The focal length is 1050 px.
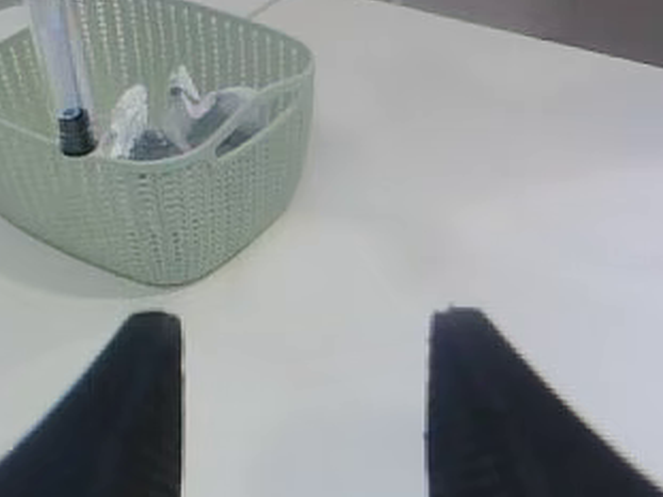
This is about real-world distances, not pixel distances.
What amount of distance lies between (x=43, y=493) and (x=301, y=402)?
16.76 inches

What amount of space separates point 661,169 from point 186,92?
289 mm

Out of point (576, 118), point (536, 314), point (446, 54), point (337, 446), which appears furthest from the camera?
point (446, 54)

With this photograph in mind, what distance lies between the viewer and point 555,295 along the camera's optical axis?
55.6cm

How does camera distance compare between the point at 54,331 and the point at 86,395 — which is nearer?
the point at 86,395

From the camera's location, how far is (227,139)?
54.2 cm

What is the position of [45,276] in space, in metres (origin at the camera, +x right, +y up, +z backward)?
(-0.158, -0.015, -0.583)

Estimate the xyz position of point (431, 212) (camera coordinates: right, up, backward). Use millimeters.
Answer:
(58, 21, -614)

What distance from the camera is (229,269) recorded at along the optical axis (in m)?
0.580

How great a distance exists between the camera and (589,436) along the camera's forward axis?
92 millimetres

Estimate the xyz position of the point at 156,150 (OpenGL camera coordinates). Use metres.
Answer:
(-0.098, 0.054, -0.580)

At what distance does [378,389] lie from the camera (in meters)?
0.509

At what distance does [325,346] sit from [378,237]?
9.1cm

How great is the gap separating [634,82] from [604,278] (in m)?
0.210

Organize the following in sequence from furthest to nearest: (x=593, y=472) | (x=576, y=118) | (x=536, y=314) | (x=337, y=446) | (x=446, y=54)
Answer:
1. (x=446, y=54)
2. (x=576, y=118)
3. (x=536, y=314)
4. (x=337, y=446)
5. (x=593, y=472)

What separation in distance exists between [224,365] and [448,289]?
0.410ft

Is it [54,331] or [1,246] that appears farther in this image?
[1,246]

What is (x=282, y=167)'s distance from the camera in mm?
576

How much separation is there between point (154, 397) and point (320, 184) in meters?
0.543

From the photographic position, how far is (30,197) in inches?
22.33

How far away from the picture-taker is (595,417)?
1.618ft

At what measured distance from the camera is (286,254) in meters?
0.588

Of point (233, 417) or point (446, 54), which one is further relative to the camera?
point (446, 54)
